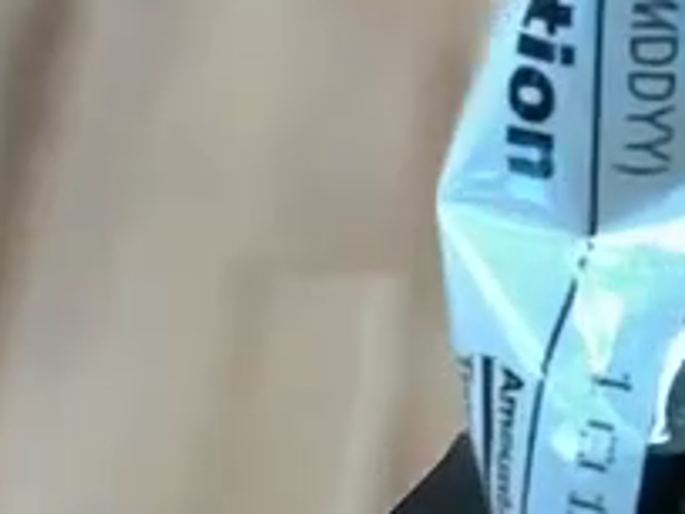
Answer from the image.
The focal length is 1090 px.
distance from the surface at (15, 89) to the surface at (646, 371) is roughly 249 mm
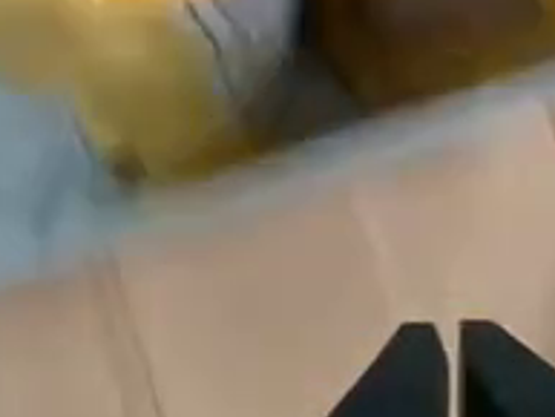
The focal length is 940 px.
distance from the surface at (15, 145) to the surface at (358, 234) is roughly 66 mm
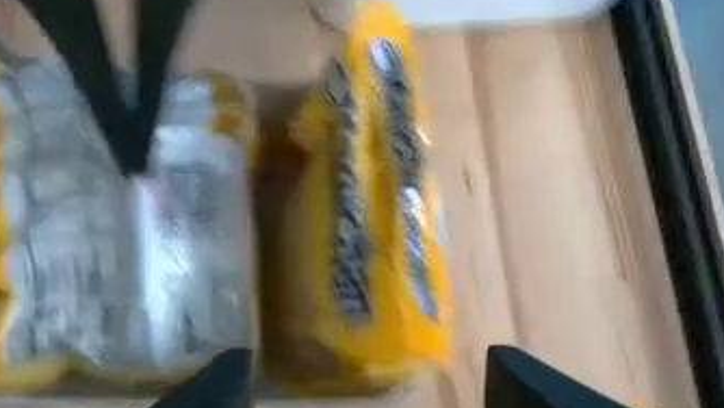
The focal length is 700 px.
distance from the surface at (378, 259) to the surface at (267, 59) is roughly 170 mm
